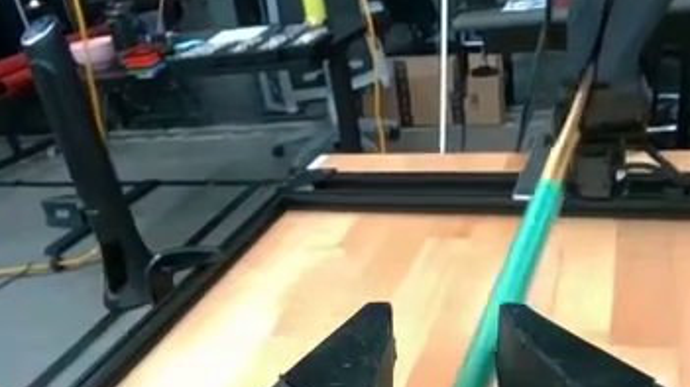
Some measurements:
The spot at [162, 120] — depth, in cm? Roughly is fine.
434 centimeters

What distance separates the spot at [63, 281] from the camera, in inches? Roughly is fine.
109 inches

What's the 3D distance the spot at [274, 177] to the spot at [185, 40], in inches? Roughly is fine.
36 inches

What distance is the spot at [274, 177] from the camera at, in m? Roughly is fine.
3.37 meters

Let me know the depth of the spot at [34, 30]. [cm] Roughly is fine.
212 centimeters

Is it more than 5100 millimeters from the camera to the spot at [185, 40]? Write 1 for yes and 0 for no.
0

